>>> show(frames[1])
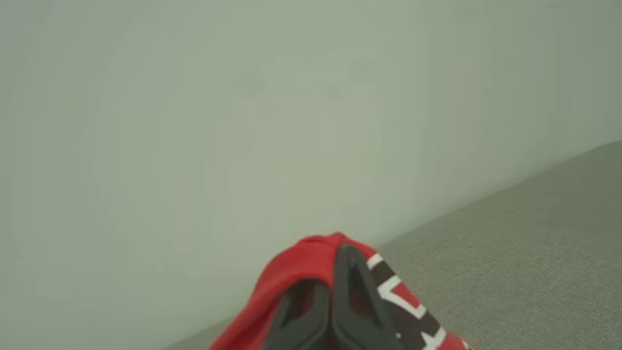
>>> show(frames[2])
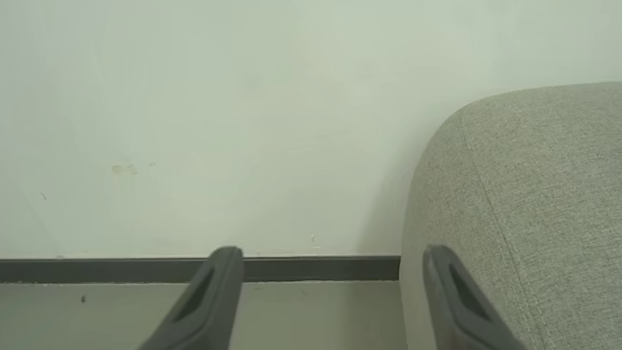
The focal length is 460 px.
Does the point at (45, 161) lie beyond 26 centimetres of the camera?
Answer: yes
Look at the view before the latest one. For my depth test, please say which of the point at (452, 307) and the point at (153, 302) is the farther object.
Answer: the point at (153, 302)
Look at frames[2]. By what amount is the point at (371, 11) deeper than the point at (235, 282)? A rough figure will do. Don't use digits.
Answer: thirty-seven centimetres
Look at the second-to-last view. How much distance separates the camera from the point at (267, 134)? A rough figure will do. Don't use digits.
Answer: forty-four centimetres
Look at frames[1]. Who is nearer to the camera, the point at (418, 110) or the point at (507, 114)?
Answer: the point at (418, 110)
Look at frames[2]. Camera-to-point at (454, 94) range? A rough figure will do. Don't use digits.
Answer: fifty centimetres
